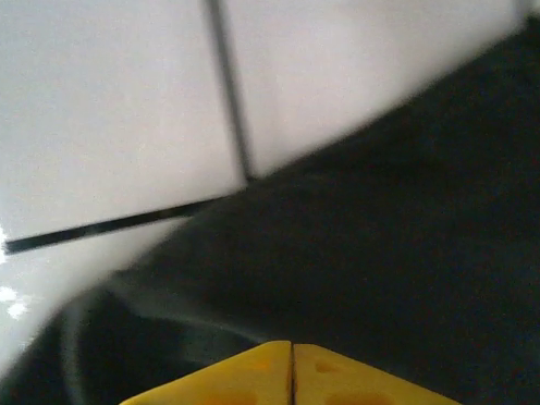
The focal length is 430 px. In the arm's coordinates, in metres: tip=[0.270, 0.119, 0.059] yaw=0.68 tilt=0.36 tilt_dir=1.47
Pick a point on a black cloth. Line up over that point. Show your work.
Black cloth: pixel (430, 248)
Spot straight below the gripper: (258, 295)
Error right in the picture ≈ 0.060 m
Error up in the picture ≈ 0.008 m
Picture right, in the arm's axes = (cos(yaw), sin(yaw)) = (cos(0.68), sin(0.68)) = (0.778, 0.629)
Picture up, in the arm's axes = (-sin(yaw), cos(yaw)) = (-0.629, 0.778)
Move = error right · picture right + error up · picture up = 0.060 · (0.778, 0.629) + 0.008 · (-0.629, 0.778) = (0.042, 0.044) m
New position = tip + move = (0.270, 0.119) + (0.042, 0.044) = (0.312, 0.163) m
Distance to move = √(0.042² + 0.044²) = 0.061 m
Lined up before moving (within 0.02 m)? 0.061 ≥ 0.02, so no
